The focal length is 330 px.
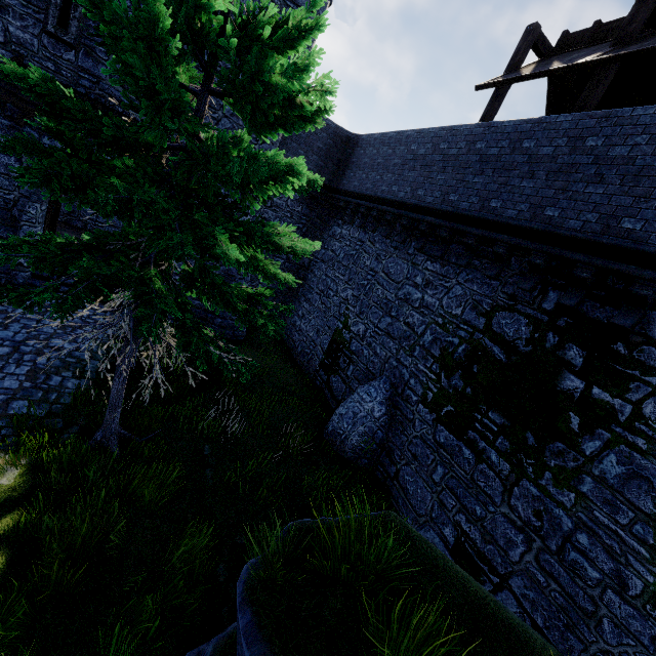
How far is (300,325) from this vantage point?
16.8 meters

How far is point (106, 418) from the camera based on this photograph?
636cm

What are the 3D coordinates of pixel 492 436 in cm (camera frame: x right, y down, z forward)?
(380, 250, 758)

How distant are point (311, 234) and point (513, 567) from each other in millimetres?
15267

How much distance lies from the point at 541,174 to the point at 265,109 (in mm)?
6537

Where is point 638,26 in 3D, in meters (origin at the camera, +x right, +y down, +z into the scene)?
(7.02, -6.83, 7.43)

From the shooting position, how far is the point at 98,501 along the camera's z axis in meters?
5.57

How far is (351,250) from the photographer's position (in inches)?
569

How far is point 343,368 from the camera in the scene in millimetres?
12906

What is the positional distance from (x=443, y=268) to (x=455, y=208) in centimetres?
170

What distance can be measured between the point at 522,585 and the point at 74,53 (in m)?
17.2

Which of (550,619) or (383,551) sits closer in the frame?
(383,551)

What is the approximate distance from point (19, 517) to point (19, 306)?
129 inches

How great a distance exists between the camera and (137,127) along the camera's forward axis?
413 cm

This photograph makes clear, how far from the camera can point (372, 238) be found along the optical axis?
13.3 meters

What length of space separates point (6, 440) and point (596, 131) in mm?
12649

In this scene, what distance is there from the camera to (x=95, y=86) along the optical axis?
32.2 ft

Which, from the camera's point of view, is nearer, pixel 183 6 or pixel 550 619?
pixel 183 6

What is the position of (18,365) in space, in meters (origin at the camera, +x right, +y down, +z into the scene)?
(-7.14, 0.86, 7.58)

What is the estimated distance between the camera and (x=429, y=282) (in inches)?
403

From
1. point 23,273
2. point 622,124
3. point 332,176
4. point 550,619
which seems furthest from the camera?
point 332,176

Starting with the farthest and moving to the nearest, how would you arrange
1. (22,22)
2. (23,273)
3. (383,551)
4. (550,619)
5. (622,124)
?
(23,273) > (22,22) > (622,124) > (550,619) > (383,551)

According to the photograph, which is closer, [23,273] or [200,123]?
[200,123]
